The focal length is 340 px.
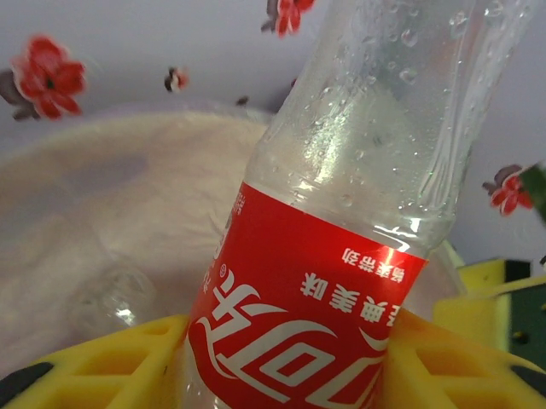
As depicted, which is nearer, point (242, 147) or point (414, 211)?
point (414, 211)

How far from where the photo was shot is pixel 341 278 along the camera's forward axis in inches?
2.60

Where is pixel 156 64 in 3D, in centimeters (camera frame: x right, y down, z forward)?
(-15.2, -18.2, 43.3)

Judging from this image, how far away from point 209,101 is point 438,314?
0.477 m

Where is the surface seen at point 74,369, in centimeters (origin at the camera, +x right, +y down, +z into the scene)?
(-3.6, 3.0, 6.1)

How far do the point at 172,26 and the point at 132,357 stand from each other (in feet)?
1.399

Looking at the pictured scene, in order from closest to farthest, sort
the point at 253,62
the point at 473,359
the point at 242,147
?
the point at 473,359 < the point at 242,147 < the point at 253,62

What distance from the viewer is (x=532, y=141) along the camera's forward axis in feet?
1.794

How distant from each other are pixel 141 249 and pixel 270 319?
23.9cm

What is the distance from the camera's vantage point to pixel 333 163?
7.4cm

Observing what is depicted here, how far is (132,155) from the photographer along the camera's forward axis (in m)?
0.187

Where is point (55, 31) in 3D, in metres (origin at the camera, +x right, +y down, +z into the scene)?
(-0.222, -0.175, 0.337)

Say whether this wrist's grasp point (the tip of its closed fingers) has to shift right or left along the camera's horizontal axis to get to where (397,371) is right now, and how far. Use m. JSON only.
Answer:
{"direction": "right", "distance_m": 0.022}

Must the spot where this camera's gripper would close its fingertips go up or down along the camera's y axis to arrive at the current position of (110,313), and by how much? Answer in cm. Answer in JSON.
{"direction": "down", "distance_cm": 5.6}

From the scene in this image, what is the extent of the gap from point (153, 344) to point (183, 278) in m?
0.253

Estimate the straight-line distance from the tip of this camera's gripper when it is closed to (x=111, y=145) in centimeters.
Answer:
12.7

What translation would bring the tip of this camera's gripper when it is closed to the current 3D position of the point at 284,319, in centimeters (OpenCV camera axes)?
(0.1, -0.7, -2.9)

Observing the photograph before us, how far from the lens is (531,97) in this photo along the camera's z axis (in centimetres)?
53.2

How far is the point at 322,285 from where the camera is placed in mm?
66

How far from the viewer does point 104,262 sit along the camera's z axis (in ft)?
0.851

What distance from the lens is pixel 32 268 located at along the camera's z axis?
0.191 metres

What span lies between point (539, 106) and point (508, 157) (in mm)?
91

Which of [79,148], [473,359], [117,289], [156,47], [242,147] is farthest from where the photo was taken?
[156,47]

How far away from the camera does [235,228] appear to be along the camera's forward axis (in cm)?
7.8

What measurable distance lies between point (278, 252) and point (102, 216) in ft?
0.601

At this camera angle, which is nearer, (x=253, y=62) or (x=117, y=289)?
(x=117, y=289)

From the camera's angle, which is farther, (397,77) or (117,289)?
(117,289)
